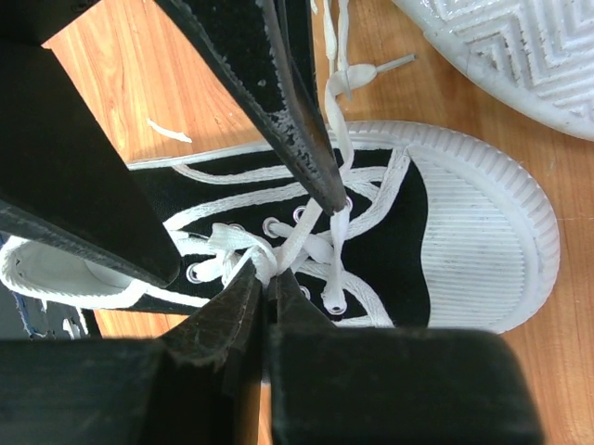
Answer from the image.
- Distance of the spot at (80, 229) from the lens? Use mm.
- 96 millimeters.
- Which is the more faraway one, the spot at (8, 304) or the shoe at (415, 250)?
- The spot at (8, 304).
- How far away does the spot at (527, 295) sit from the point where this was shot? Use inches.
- 5.8 inches.
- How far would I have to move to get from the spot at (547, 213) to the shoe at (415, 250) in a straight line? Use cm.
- 4.9 centimeters.
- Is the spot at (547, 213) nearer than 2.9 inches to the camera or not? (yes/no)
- No.
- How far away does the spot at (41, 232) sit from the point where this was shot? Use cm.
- 9.1 centimeters.
